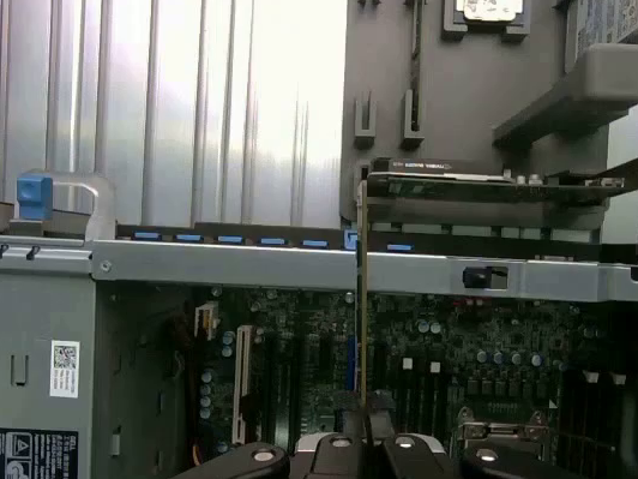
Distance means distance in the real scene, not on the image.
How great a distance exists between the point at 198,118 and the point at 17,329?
218 mm

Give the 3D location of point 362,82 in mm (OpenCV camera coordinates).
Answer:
(34, -121, 369)

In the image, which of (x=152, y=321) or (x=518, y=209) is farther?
(x=518, y=209)

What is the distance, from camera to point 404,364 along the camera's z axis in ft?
1.091

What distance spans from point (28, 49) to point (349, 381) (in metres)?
0.363

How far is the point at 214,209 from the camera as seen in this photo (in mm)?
377

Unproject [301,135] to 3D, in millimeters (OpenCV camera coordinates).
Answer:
(-13, -81, 375)

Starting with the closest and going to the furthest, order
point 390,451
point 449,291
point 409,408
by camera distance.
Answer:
point 390,451
point 449,291
point 409,408

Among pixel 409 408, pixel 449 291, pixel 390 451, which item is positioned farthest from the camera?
pixel 409 408

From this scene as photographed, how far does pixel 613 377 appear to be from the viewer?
1.073ft

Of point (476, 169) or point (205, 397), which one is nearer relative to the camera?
point (476, 169)

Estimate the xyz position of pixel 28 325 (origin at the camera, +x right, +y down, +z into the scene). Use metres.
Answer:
(-0.131, 0.039, 0.213)

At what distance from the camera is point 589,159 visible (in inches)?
14.22

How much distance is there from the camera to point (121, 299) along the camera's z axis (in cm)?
23.9

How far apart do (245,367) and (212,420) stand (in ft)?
0.169

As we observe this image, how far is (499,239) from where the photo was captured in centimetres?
36.4

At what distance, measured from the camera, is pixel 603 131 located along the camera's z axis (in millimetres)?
362

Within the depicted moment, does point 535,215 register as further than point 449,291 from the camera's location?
Yes

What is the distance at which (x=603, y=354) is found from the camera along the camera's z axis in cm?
34.4

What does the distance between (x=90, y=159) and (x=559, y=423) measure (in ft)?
1.373

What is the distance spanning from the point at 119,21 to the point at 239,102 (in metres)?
0.116

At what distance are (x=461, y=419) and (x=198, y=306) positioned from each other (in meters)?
0.215

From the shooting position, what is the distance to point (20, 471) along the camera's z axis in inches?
8.38
